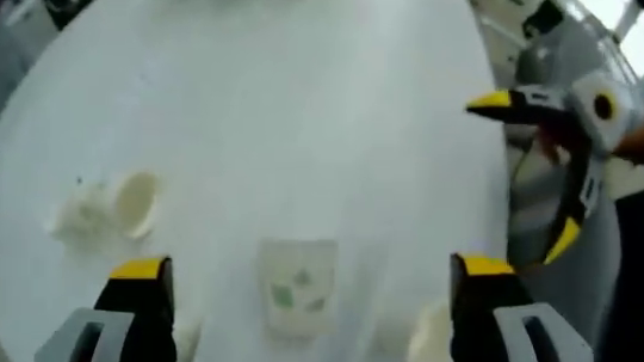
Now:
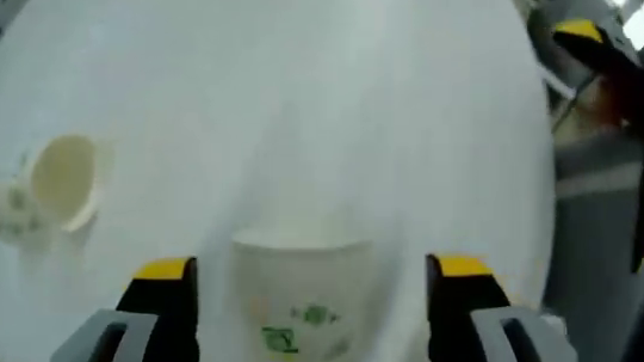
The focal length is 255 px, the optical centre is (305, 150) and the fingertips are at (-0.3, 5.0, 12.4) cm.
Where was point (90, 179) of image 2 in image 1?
[150, 202]
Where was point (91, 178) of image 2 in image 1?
[151, 201]
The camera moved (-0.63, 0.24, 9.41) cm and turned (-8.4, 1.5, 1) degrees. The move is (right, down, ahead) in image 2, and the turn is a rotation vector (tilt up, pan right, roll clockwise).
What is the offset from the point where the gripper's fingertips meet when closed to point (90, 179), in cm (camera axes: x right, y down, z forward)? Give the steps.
In image 1: (150, 202)
Lens distortion: too large to triangulate
Depth by eye ≈ 15.1 cm
Right of the camera ≈ -17.6 cm
Down from the camera ≈ 2.4 cm
From the fingertips = (right, down, depth) − fingertips = (-17.6, 2.4, 15.1) − (-0.3, 5.0, 12.4) = (-17.3, -2.6, 2.7) cm
Between the fingers? no
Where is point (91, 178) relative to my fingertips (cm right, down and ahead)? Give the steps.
In image 1: (151, 201)
Lens distortion: too large to triangulate
Depth by eye ≈ 15.2 cm
Right of the camera ≈ -17.5 cm
Down from the camera ≈ 2.3 cm
From the fingertips = (right, down, depth) − fingertips = (-17.5, 2.3, 15.2) − (-0.3, 5.0, 12.4) = (-17.2, -2.7, 2.8) cm
Between the fingers? no
